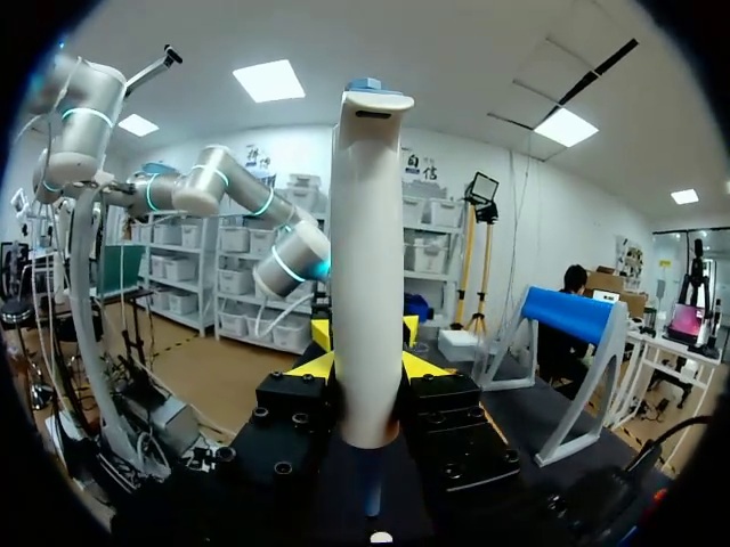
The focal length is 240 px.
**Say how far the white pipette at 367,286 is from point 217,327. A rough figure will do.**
2.7 m

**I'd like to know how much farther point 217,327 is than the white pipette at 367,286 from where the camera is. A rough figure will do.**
2.1 m

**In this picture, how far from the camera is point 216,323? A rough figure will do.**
2.1 m

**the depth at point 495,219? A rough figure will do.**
2.0 m

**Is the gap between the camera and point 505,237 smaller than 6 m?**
yes

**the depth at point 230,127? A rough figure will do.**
2.5 m

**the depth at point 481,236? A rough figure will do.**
2.5 m

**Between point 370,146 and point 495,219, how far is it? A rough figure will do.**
2.3 m

